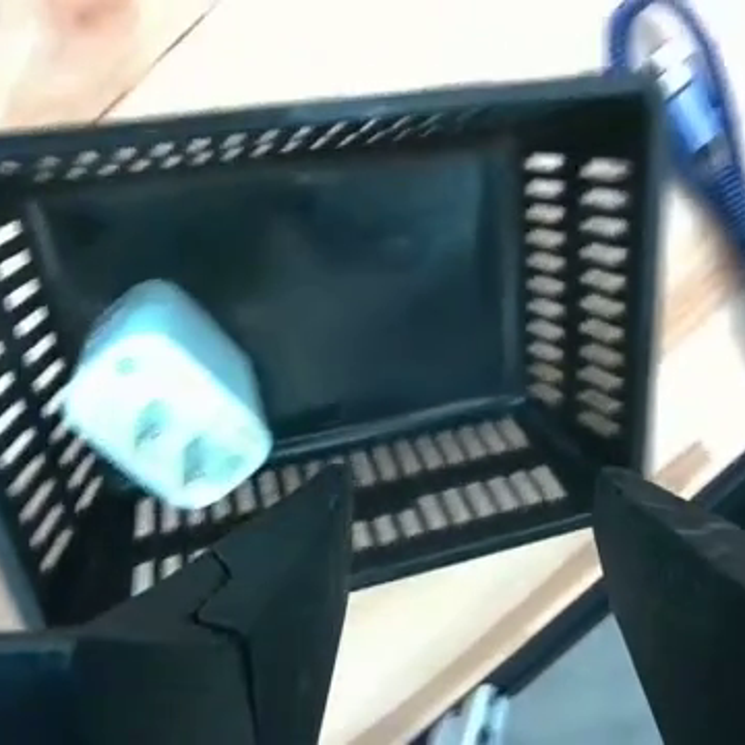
Relative to the black bin at pixel x=586, y=272, which way is the pale-blue cube at pixel x=166, y=394 in the photo: right or left?
left
Down or up — which way should the gripper shift in the frame to retreat from the black bin at pixel x=586, y=272?
down
